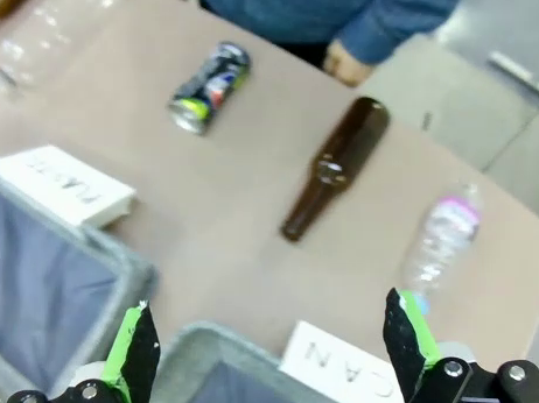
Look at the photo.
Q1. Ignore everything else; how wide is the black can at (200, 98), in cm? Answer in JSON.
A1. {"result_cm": 4.6}

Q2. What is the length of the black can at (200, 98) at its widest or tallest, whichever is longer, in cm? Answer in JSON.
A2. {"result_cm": 12.1}

